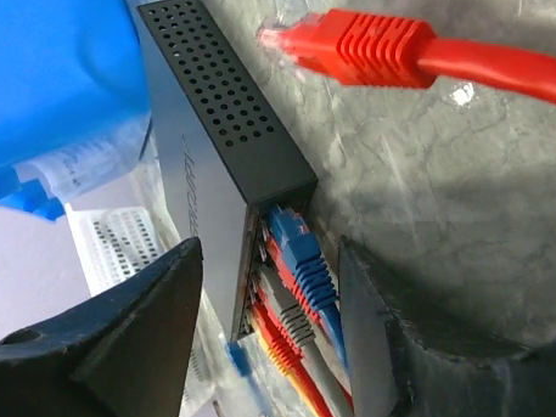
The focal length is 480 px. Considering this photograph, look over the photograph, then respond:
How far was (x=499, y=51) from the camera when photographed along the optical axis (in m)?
0.068

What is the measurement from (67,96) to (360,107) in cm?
24.1

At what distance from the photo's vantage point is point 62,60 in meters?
0.296

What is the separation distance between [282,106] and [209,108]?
26 millimetres

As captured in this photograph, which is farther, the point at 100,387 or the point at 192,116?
the point at 192,116

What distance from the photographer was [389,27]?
0.274 feet

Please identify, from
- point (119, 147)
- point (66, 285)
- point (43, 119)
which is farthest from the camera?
point (66, 285)

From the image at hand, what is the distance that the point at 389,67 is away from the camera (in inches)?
3.28

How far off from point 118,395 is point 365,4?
0.089 metres

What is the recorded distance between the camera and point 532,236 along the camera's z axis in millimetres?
83

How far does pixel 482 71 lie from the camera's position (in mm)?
70

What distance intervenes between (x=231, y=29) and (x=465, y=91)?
0.110 meters

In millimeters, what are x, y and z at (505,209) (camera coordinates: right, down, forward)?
(41, 0, 86)

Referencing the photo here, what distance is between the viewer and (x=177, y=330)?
0.382 ft

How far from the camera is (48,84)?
0.291 metres

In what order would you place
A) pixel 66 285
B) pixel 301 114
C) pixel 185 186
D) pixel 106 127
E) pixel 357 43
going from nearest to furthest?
1. pixel 357 43
2. pixel 301 114
3. pixel 185 186
4. pixel 106 127
5. pixel 66 285

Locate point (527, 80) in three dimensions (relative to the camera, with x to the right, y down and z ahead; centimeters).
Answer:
(3.4, -1.7, 6.4)

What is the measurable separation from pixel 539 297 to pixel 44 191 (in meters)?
0.447

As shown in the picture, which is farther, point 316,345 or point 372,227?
point 316,345

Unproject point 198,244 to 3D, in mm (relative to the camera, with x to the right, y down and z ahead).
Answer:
(-23, 11, 141)

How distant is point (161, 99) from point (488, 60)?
0.522 feet

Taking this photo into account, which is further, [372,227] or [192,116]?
[192,116]

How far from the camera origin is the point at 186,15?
0.185 metres
